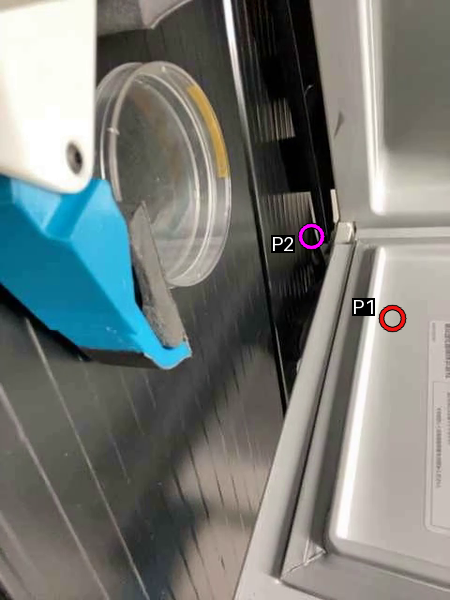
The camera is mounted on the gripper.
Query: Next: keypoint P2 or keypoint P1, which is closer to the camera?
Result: keypoint P1
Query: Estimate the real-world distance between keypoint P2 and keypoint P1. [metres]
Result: 0.184
